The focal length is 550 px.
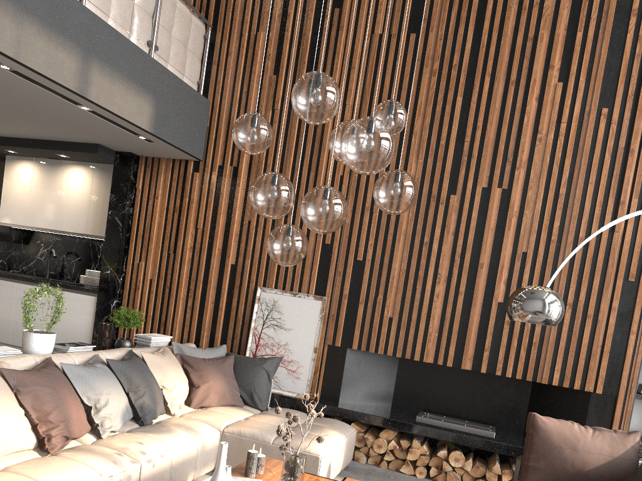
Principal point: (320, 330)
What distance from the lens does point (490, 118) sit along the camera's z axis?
4.77 m

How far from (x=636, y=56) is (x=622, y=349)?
2.37 meters

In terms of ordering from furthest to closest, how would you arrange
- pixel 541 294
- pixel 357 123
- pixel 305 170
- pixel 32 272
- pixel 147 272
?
pixel 32 272, pixel 147 272, pixel 305 170, pixel 541 294, pixel 357 123

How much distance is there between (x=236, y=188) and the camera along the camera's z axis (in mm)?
5515

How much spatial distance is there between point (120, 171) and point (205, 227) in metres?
1.14

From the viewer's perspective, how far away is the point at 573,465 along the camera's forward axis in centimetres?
361

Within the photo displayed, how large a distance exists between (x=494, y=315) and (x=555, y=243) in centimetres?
77

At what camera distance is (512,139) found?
4731 mm

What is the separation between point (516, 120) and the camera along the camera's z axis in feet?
15.5

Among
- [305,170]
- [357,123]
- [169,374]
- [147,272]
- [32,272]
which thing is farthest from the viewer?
[32,272]

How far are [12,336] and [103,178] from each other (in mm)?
2112

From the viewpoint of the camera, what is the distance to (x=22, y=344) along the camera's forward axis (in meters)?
3.87

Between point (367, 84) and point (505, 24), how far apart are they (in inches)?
49.9

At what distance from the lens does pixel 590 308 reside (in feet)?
15.0

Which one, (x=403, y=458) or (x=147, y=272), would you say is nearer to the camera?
(x=403, y=458)

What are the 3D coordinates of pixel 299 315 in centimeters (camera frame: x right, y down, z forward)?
(-20, -14, 531)

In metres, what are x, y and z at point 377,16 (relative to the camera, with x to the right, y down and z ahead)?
(0.52, -2.89, 5.06)

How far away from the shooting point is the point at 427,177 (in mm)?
4958

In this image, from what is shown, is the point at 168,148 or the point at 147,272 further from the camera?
the point at 147,272

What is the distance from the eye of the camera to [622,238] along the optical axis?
177 inches

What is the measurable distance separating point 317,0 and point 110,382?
4.10 metres

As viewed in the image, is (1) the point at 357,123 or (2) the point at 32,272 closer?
(1) the point at 357,123

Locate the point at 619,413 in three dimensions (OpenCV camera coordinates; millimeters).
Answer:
(2451, 686, 4512)
